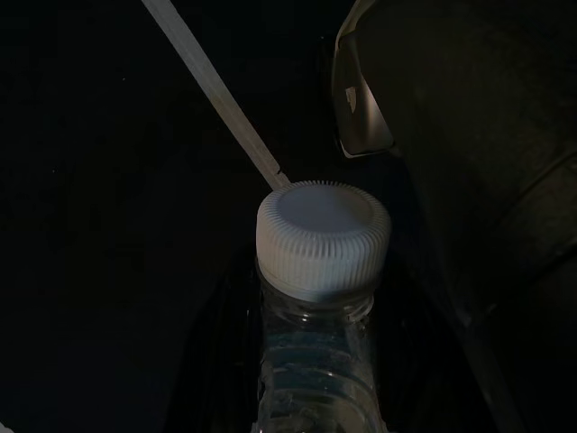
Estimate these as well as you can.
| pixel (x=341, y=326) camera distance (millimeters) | 76 |
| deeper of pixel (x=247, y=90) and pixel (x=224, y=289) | pixel (x=247, y=90) |
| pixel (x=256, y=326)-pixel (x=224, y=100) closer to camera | pixel (x=256, y=326) |
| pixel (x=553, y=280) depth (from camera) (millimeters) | 74 |
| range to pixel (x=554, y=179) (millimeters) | 76 |
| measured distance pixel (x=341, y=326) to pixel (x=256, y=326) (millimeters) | 18 |
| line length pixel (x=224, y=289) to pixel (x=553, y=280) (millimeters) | 67 |
